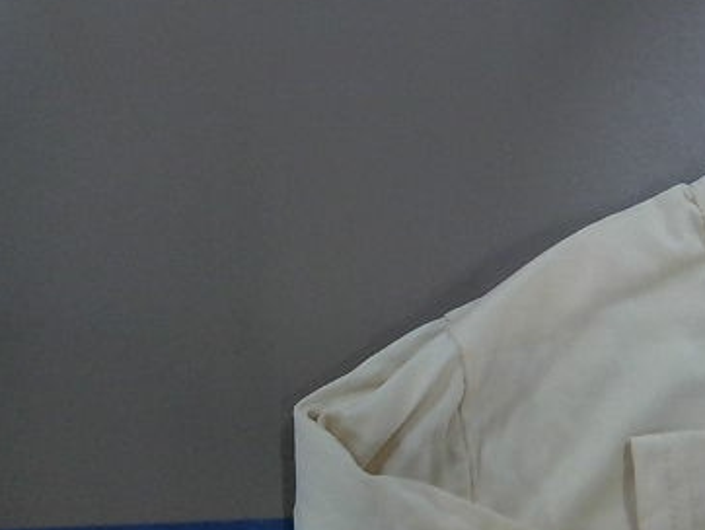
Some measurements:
> Where along the depth axis is the surface at (x=145, y=197), counting from the camera (cm)?
36.5 cm
> Tell me how far into the scene the surface at (x=12, y=191) sits, measured from the camera. Report lengths in cm.
36.7 cm
> The surface at (x=600, y=435): more than 20 cm from the lens or not?
yes
> Camera distance of the surface at (x=291, y=28) (cm)?
39.0 cm
